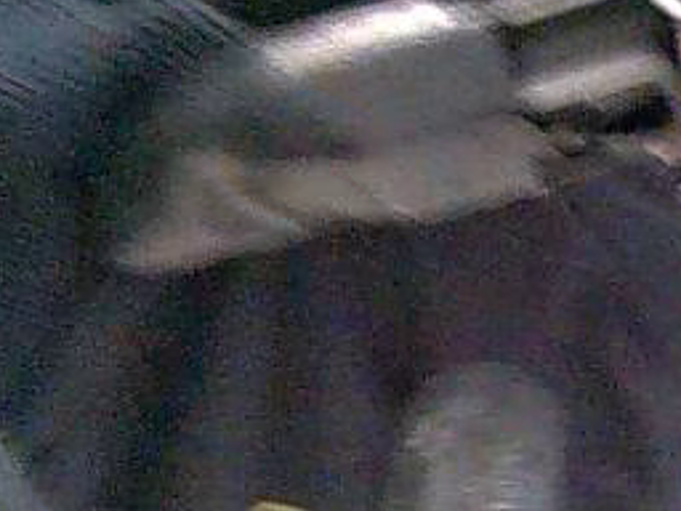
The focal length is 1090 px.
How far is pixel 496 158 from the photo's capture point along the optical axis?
12.1cm

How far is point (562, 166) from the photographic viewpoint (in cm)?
12.1

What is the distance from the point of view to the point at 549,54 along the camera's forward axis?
11.4 cm

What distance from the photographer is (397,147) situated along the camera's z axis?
121 millimetres

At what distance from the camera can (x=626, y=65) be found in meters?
0.110

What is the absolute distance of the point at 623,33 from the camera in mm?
109

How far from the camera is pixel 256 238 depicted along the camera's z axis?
131 millimetres

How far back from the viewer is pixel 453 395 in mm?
86
